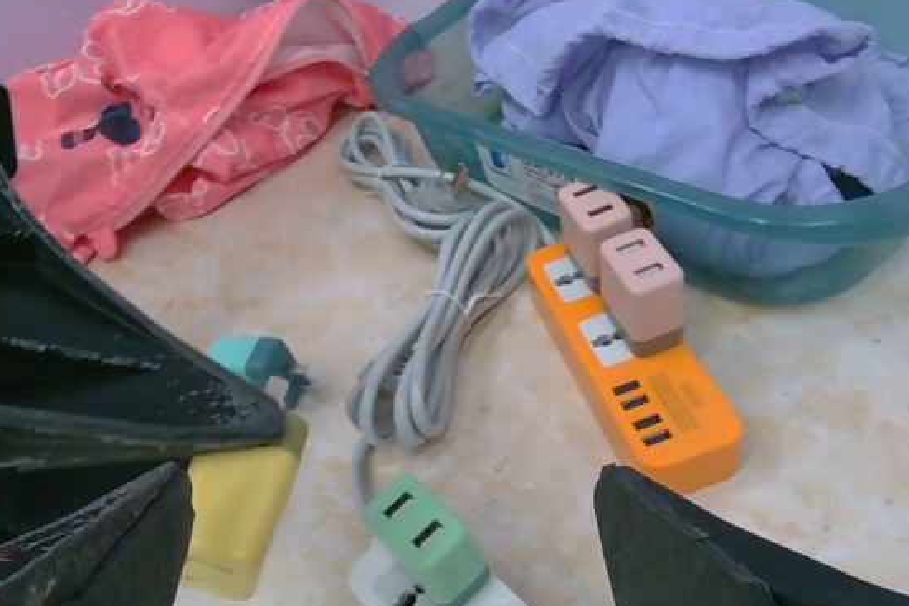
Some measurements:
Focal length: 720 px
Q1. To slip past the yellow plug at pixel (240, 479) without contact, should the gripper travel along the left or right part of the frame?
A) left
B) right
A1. B

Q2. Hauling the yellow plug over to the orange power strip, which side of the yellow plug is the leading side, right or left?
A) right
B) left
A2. A

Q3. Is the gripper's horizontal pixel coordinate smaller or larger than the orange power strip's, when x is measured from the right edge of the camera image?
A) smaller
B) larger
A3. B

